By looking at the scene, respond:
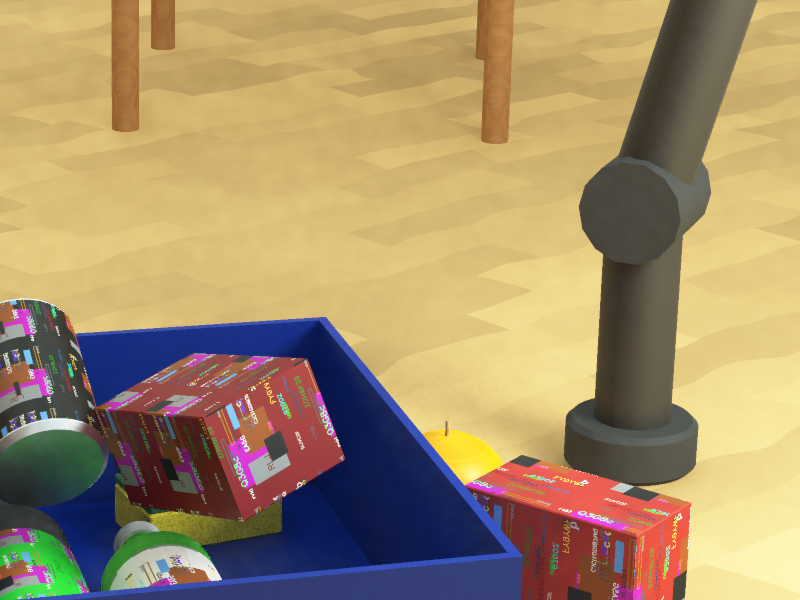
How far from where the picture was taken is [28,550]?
143.4 centimetres

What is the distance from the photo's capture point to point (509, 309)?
83.26 inches

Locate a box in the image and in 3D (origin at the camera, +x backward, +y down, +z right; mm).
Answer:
[220, 434], at (-1401, 74, -98)

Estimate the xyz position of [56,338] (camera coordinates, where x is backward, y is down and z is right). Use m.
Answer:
(-1.526, 0.023, -0.205)

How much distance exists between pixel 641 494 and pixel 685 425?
25.4cm

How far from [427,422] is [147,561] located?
44.7cm

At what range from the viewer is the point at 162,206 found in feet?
7.779

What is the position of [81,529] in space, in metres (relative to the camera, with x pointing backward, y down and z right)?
(-1.653, 0.148, -0.205)

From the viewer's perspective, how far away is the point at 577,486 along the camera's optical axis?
153.6 cm

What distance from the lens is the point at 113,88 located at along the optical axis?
8.581 feet

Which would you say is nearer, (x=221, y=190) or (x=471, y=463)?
(x=471, y=463)

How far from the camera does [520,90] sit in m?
2.848

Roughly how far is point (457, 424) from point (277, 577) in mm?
561

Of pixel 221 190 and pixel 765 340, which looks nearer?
pixel 765 340

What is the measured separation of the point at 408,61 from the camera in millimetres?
2967

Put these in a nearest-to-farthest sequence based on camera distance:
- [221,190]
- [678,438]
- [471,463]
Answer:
[471,463] < [678,438] < [221,190]

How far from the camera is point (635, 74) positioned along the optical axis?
9.641 ft

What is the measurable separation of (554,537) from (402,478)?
0.100 meters
